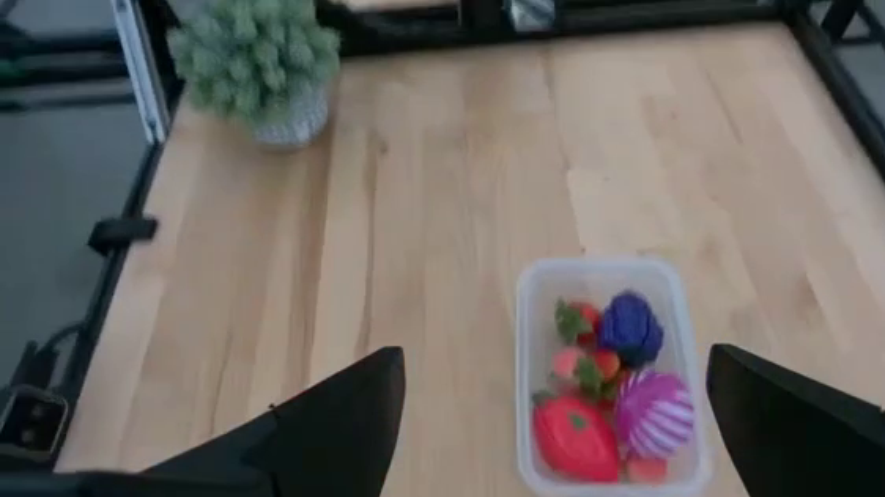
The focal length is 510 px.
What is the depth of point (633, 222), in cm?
47.2
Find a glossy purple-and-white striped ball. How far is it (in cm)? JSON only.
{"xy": [655, 416], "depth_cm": 31.3}
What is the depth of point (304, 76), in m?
0.461
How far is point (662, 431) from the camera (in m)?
0.312
